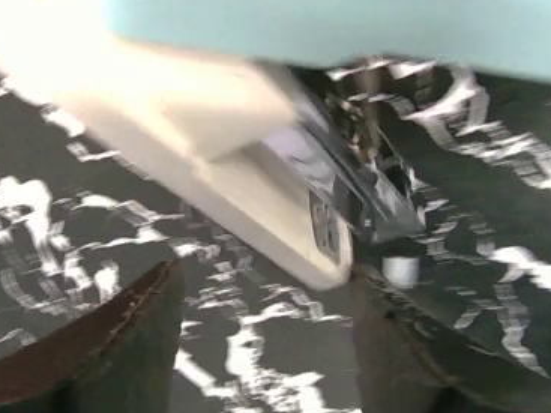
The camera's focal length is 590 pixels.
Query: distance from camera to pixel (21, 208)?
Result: 302 mm or so.
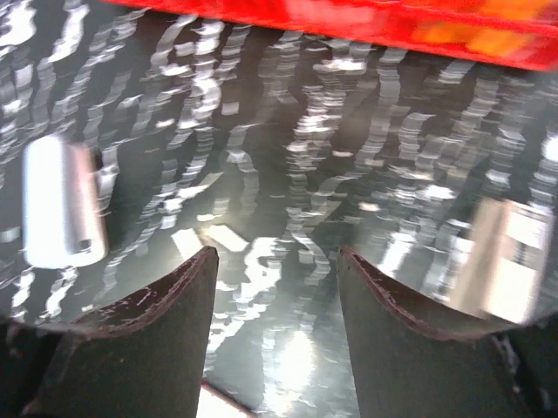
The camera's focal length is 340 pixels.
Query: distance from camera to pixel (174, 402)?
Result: 89 mm or so.
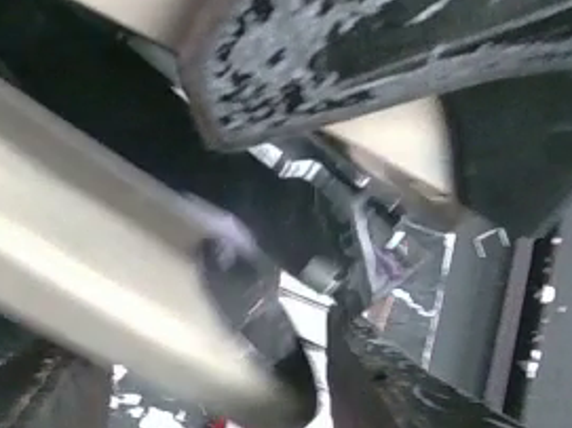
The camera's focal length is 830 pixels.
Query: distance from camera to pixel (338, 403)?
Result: 130 mm or so.
